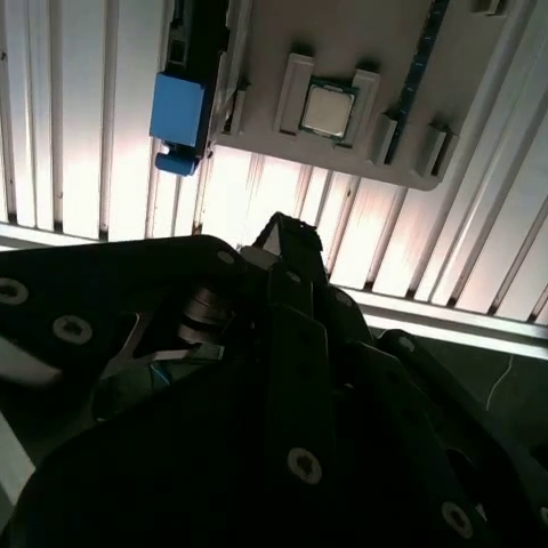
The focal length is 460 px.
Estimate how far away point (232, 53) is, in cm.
21.4
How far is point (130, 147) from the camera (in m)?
0.360
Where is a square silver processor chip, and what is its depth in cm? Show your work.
Pixel: (328, 107)
Endpoints: (321, 133), (333, 87)
Size in the image = sqrt((333 - 321)**2 + (133 - 87)**2) = 48 px
Physical size ~ 3.2 cm
Distance from the camera = focal length * physical size / size in the image = 460 * 3.2 / 48 = 30.7 cm
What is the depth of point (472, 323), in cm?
42.8
